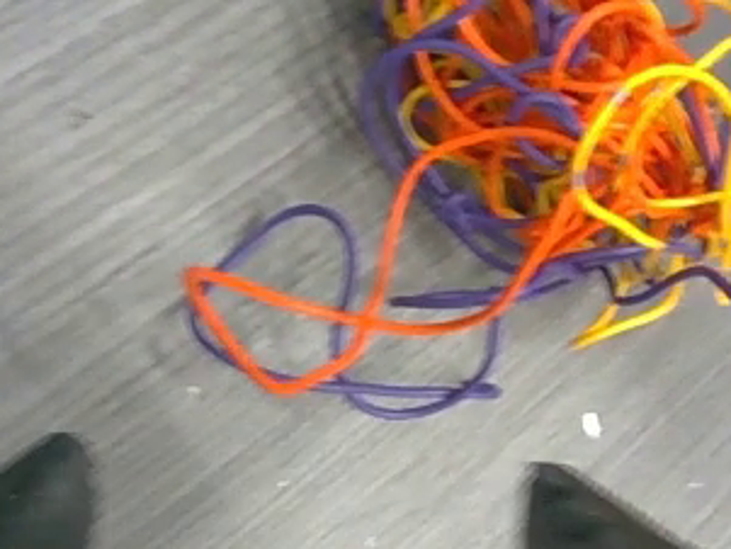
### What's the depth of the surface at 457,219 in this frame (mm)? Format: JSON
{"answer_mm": 211}

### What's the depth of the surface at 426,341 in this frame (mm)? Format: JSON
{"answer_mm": 215}

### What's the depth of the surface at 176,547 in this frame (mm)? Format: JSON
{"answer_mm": 186}

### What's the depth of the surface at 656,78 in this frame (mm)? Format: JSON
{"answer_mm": 197}

